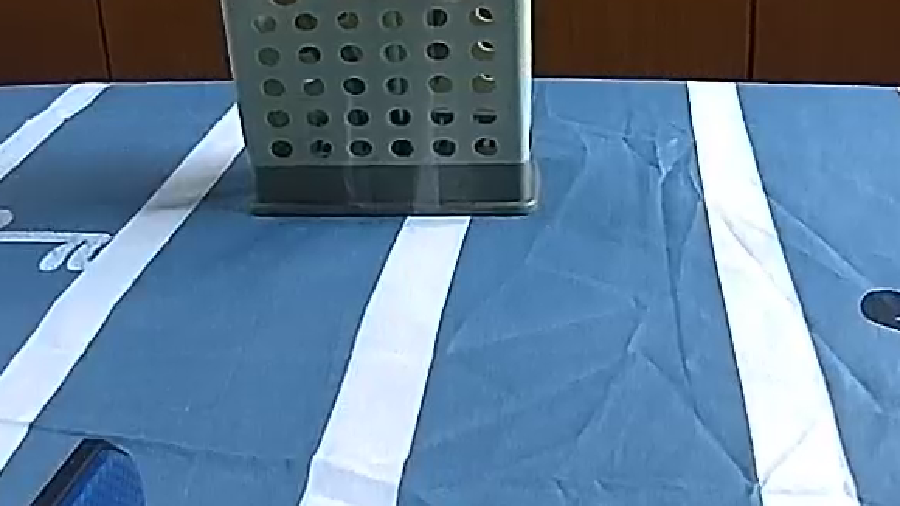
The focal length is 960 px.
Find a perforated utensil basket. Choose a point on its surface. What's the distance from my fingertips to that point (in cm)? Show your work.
Where the fingertips would meet: pixel (552, 432), depth ≈ 12.9 cm
Perforated utensil basket: pixel (376, 10), depth ≈ 37.3 cm
Ahead = object depth - fingertip depth = 37.3 - 12.9 = 24.4 cm
Right of the fingertips ≈ -6.8 cm
Down from the fingertips ≈ -9.9 cm
Distance = √(ahead² + right² + down²) = √(24.4² + (-6.8)² + (-9.9)²) = 27.2 cm
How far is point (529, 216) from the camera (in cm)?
41.0
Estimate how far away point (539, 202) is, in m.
0.419
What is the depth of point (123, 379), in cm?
30.2
